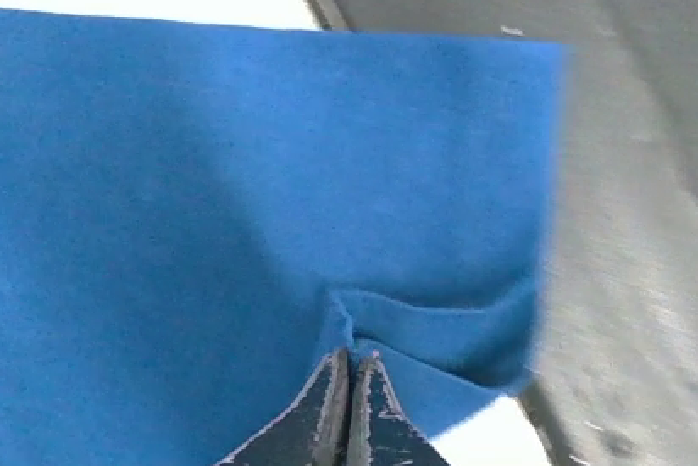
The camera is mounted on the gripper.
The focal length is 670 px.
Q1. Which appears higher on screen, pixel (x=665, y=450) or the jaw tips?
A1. The jaw tips.

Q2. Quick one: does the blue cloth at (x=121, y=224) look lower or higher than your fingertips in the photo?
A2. Higher.

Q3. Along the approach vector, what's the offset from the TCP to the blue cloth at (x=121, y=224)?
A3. About 4.3 centimetres.

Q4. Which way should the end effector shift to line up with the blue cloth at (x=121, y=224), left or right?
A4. Left.

